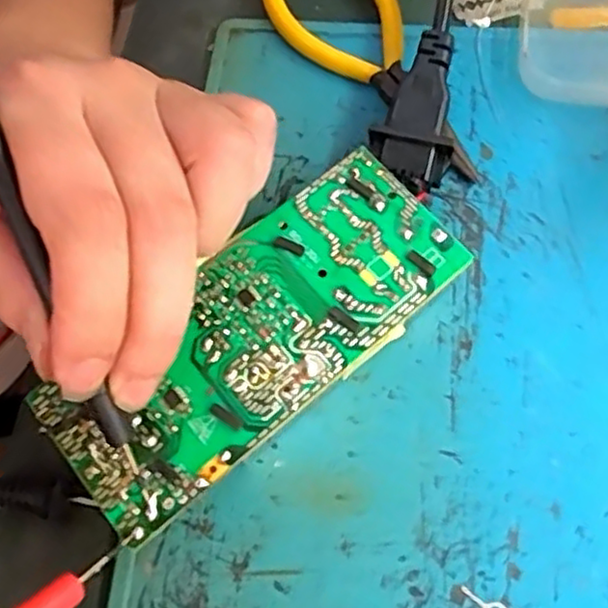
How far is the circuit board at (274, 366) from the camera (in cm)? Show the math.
Opposite edges: (76, 477), (427, 211)
Actual span: about 14.4 cm
Span in the image = sqrt((427 - 76)^2 + (477 - 211)^2) = 440 px
Focal length: about 690 px
Distance = focal length * actual span / span in the image = 690 * 14.4 / 440 = 22.6 cm
